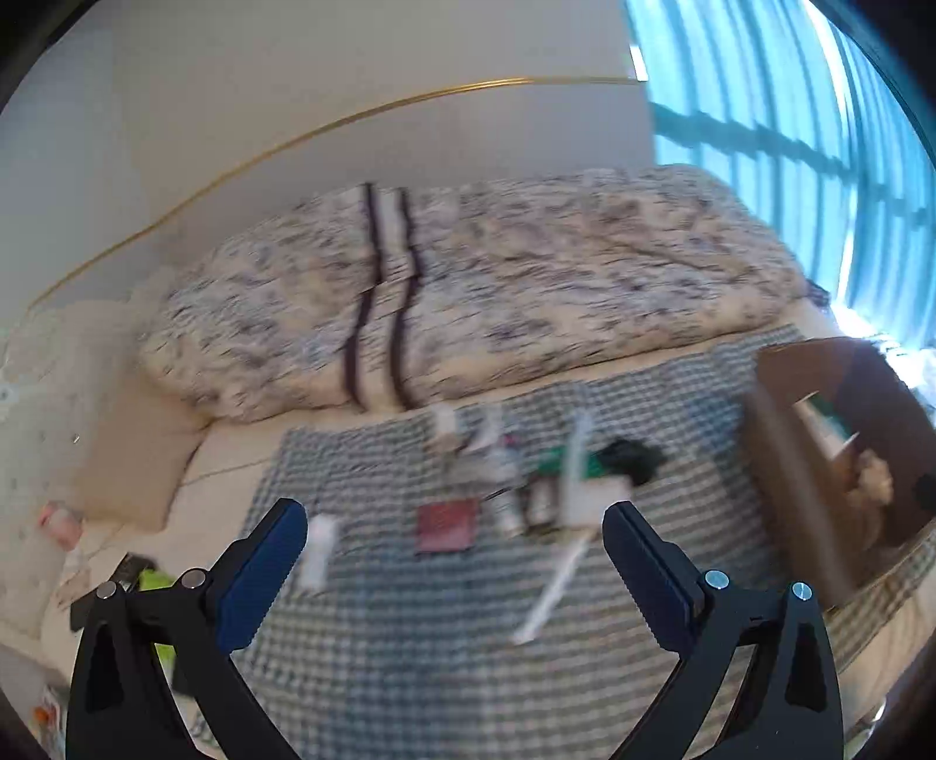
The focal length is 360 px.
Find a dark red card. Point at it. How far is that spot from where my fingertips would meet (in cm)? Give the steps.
Where the fingertips would meet: pixel (453, 494), depth ≈ 13.1 cm
Dark red card: pixel (446, 525), depth ≈ 41.9 cm
Forward = object depth − fingertip depth = 41.9 − 13.1 = 28.8 cm
Right of the fingertips ≈ -0.9 cm
Down from the fingertips ≈ 11.7 cm
Distance = √(forward² + right² + down²) = √(28.8² + (-0.9)² + 11.7²) = 31.1 cm
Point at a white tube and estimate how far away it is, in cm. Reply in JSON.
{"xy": [319, 550], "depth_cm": 39.5}
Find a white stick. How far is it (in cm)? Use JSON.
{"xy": [553, 591], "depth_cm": 31.5}
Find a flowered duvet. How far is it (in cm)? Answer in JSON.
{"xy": [480, 293], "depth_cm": 72.0}
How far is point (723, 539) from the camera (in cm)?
29.5
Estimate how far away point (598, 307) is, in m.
0.566
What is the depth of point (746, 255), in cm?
51.4
